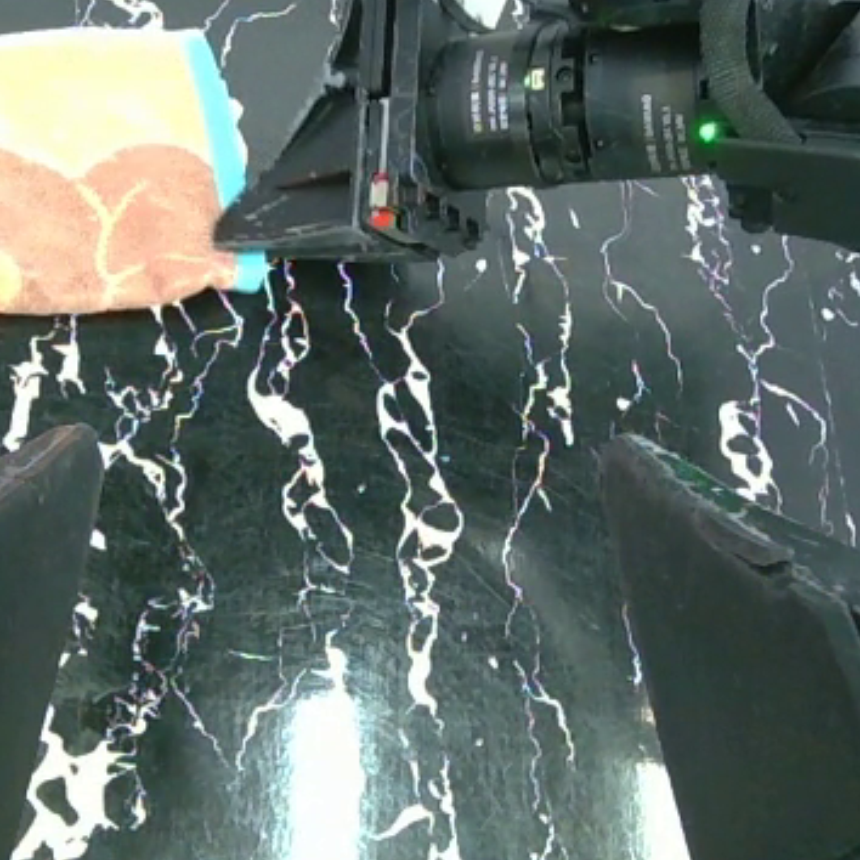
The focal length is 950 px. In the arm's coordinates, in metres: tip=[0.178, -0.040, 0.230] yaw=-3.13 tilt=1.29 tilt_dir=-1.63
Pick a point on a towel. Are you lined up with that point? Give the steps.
Towel: at (27, 173)
Where the gripper would land if lowered vertically: (208, 630)
Gap right in the image ~ -0.089 m
Gap up in the image ~ 0.173 m
Image right, in the arm's axes = (cos(yaw), sin(yaw)) = (cos(-3.13), sin(-3.13)) = (-1.000, -0.012)
Image up, in the arm's axes = (-sin(yaw), cos(yaw)) = (0.012, -1.000)
Move = gap right * image right + gap up * image up = -0.089 * (-1.000, -0.012) + 0.173 * (0.012, -1.000) = (0.091, -0.172) m
New position = tip + move = (0.178, -0.040) + (0.091, -0.172) = (0.269, -0.212) m
Distance to move = sqrt(0.091**2 + (-0.172)**2) = 0.195 m
Lined up (within 0.02 m)? 0.195 >= 0.02, so no
